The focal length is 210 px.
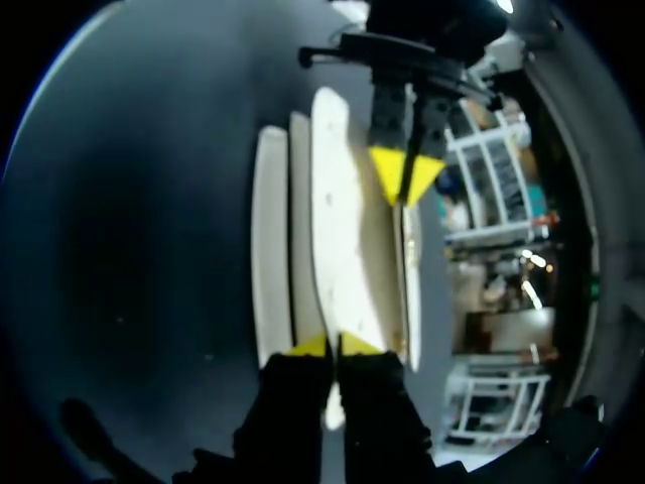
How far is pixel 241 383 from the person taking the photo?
0.104 meters

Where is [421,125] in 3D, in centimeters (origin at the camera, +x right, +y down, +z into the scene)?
(6.1, -8.5, 11.8)

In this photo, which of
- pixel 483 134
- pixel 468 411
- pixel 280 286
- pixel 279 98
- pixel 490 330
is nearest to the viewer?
pixel 280 286

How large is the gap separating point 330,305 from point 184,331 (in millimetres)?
79

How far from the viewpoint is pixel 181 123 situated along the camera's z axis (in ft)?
0.305

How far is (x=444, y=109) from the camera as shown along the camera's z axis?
0.361 feet

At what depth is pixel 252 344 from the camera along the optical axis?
11.5 cm

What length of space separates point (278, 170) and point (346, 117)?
2.52 inches

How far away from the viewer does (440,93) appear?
0.103 metres

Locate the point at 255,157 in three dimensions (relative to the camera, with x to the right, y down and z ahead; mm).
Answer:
(-54, -65, 134)

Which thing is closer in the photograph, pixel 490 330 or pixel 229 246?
pixel 229 246

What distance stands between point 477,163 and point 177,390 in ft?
10.855

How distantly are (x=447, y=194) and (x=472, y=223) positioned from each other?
508 mm

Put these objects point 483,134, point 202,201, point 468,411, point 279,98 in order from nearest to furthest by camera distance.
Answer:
point 202,201
point 279,98
point 483,134
point 468,411

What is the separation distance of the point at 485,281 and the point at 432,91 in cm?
402.8

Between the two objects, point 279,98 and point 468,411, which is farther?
point 468,411

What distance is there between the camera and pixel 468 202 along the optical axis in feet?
7.469

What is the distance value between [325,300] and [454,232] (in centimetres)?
260.1

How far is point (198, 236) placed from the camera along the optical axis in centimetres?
10.1

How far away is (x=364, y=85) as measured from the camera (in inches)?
11.62

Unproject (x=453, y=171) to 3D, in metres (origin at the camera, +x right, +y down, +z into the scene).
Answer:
(1.635, -1.065, 2.433)

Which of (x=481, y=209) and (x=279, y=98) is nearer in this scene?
(x=279, y=98)

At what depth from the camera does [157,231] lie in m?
0.084
